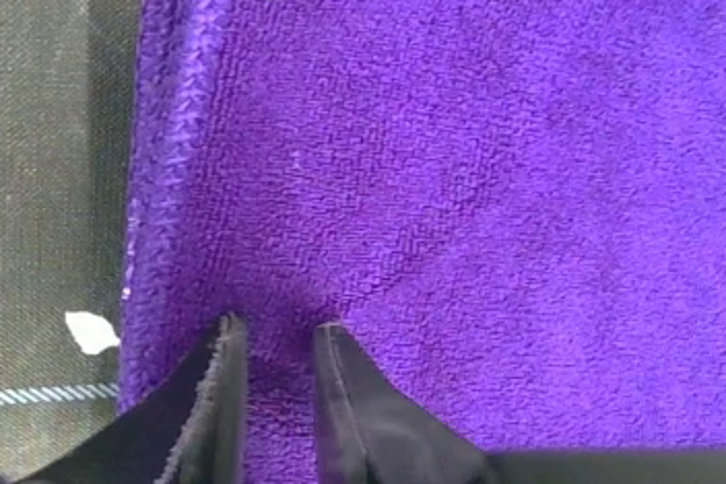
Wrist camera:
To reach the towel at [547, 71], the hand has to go right.
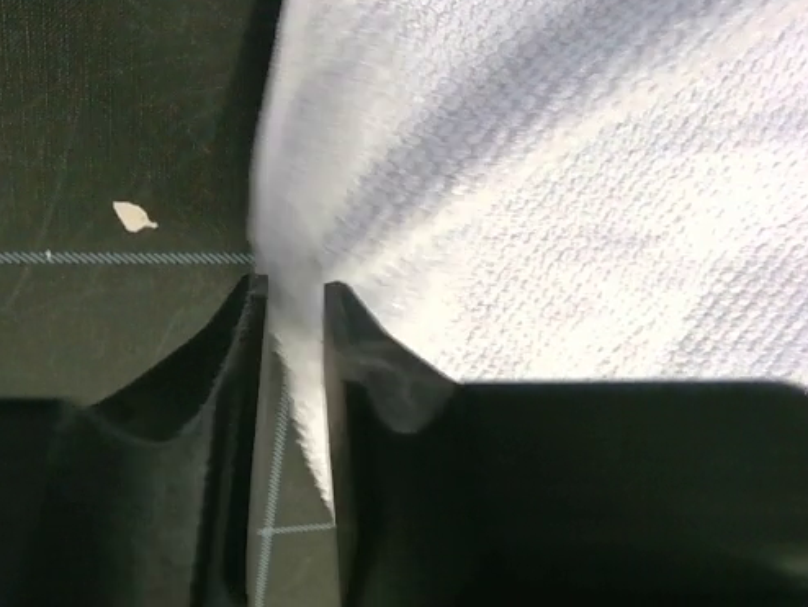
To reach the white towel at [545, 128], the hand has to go right.
